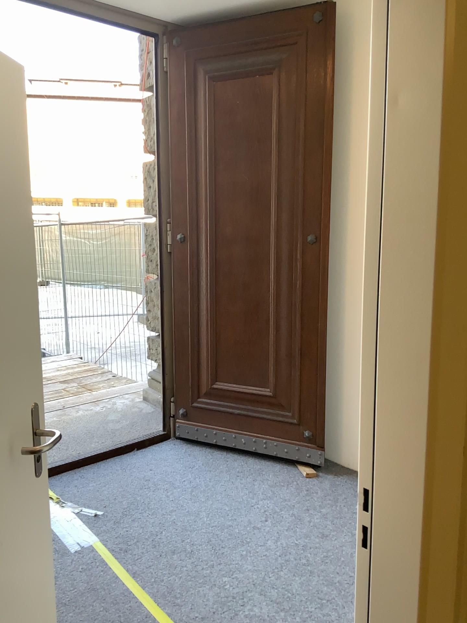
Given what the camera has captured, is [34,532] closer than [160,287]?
Yes

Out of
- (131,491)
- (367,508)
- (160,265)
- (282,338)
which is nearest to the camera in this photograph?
(367,508)

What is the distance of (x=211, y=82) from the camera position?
11.0ft

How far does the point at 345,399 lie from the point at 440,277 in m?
2.61

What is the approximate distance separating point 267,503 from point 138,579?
91 centimetres

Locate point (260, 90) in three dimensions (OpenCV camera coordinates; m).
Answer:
(0.17, -1.34, 3.22)

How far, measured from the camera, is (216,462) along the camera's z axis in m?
3.50

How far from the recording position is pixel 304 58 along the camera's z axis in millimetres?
3068

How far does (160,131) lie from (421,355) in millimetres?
3080

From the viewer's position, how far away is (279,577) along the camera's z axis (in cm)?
234

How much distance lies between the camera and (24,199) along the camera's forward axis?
1.34 meters

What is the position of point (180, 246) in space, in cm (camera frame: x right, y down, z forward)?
(-37, -41, 364)

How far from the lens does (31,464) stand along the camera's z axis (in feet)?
4.62

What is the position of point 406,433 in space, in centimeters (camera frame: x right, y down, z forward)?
(31, 23, 93)

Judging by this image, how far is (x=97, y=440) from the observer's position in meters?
3.77

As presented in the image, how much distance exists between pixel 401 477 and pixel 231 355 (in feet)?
8.65

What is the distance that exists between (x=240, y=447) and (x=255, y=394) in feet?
1.38

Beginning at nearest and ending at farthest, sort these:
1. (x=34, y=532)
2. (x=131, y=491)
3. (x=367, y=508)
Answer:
(x=367, y=508) < (x=34, y=532) < (x=131, y=491)

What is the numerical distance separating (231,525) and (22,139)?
2.22 meters

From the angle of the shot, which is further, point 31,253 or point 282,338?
point 282,338

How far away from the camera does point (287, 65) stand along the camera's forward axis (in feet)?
10.2

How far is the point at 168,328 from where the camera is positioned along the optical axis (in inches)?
150
